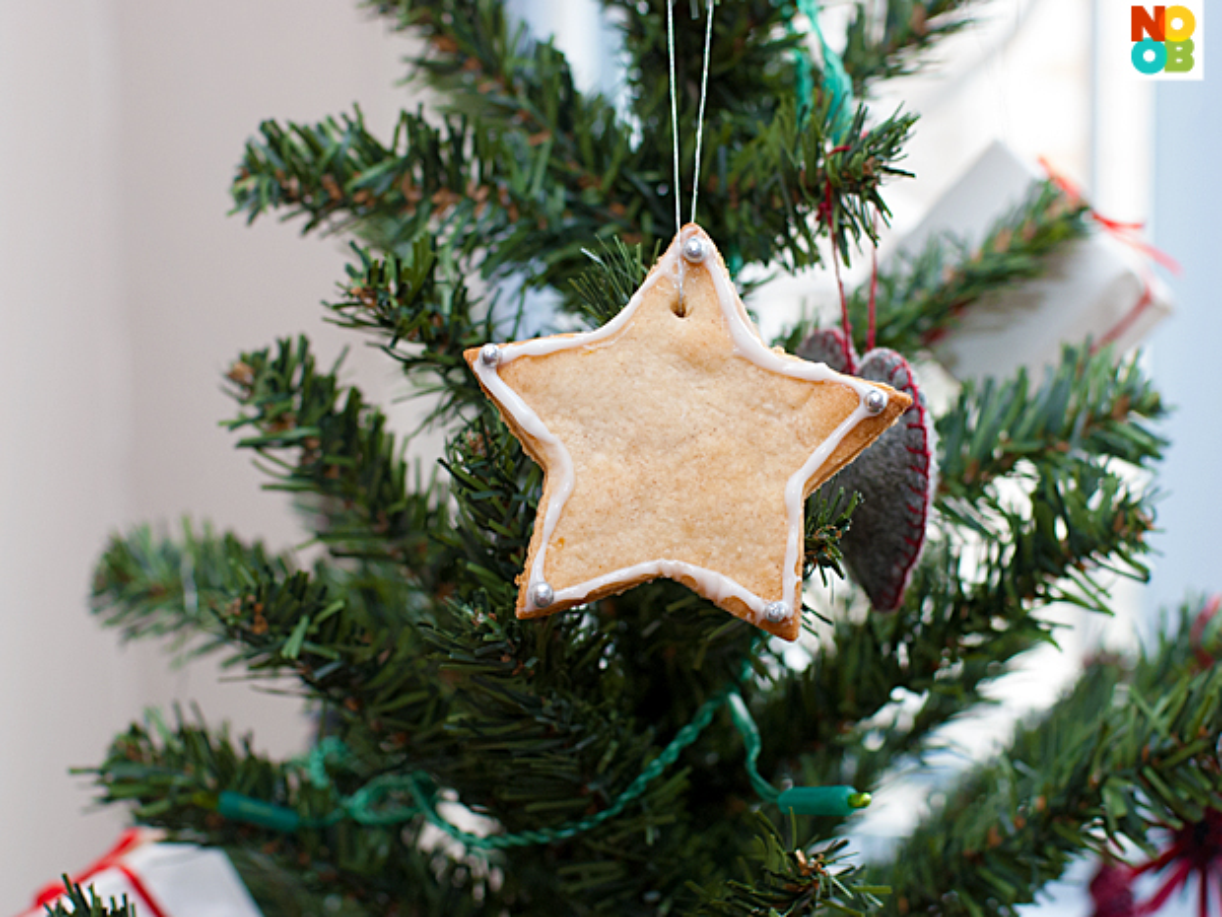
Of pixel (757, 511) and the white gift box located at (1049, 300), nearest the camera position is pixel (757, 511).
Of the pair pixel (824, 543) and pixel (1025, 243), the one farther out is pixel (1025, 243).
The camera sees the star-shaped cookie located at (678, 446) at a depth of 26 centimeters.
In camera coordinates, pixel (617, 361) has a depth of 27 centimeters.
The white gift box located at (1049, 300) and the star-shaped cookie located at (678, 446) sit about 16 centimeters from each other.
The 3D distance between pixel (824, 543) and pixel (617, 361) comes to 5 centimeters.
